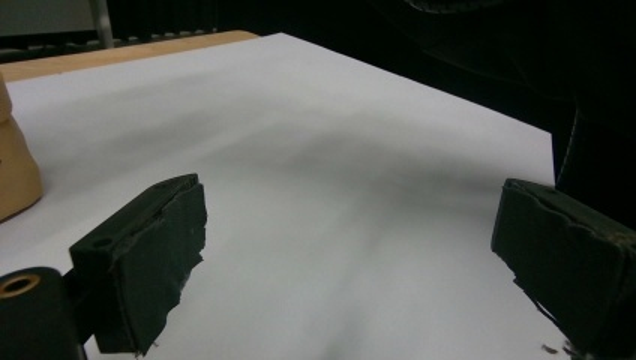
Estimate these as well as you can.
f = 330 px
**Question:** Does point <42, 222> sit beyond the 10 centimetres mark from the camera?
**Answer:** yep

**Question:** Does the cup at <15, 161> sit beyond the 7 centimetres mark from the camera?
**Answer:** yep

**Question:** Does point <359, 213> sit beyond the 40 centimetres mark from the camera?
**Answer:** nope

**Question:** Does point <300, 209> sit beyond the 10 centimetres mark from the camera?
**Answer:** yep

